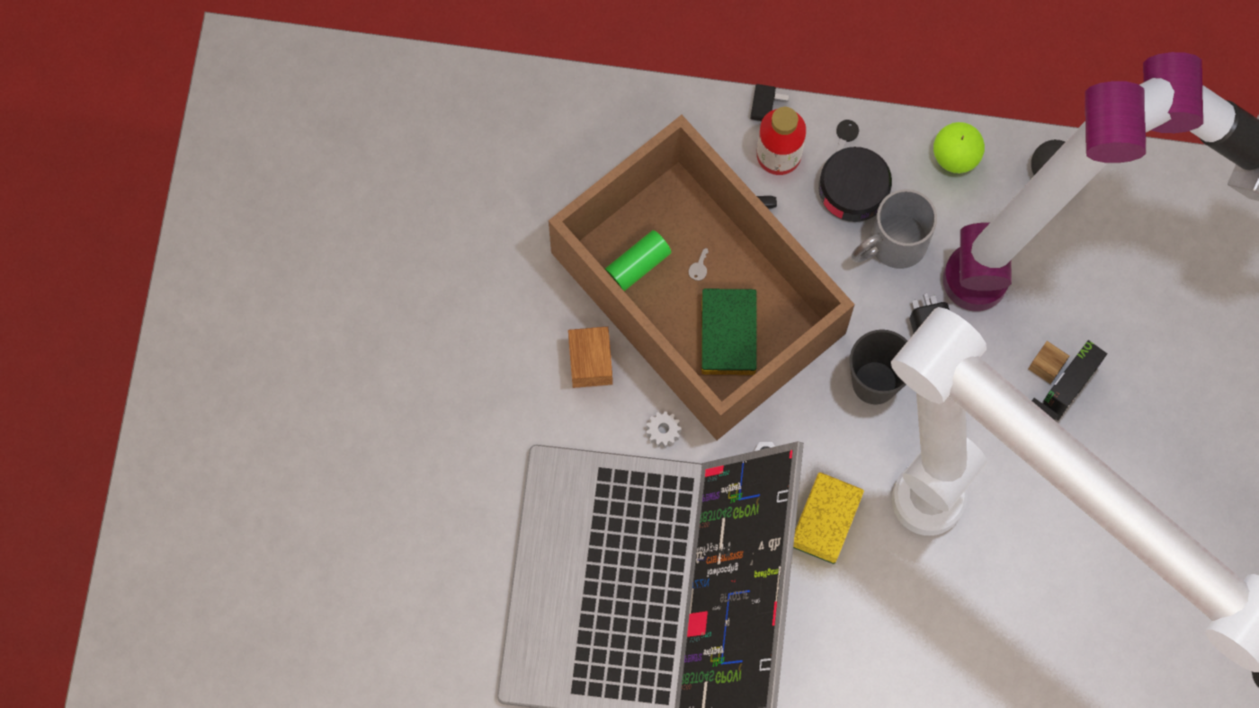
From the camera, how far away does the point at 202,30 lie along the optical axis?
10.118ft

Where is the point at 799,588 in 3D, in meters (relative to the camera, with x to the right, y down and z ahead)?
(0.194, 0.267, 2.900)

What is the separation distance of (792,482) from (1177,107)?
0.588 m

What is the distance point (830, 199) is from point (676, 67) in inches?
38.89

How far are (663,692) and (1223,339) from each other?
77.9 centimetres

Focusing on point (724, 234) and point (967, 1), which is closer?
point (724, 234)

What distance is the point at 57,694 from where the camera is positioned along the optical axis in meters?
3.665

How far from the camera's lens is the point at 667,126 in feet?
9.594

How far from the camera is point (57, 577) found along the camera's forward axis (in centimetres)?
371.2

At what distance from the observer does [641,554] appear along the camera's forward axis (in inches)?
114.06

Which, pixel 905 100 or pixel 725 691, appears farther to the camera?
pixel 905 100

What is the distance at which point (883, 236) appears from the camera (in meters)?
2.931

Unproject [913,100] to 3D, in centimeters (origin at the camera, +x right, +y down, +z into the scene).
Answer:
(43.7, -39.1, 391.7)

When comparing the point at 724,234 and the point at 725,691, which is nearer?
the point at 725,691

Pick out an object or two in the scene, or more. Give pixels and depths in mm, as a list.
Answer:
- sponge (728, 331): 2953 mm
- bottle (781, 141): 2947 mm

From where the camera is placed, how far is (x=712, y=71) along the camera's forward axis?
392.9 centimetres

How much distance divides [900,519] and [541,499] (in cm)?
41.1

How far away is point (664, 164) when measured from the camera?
118.22 inches
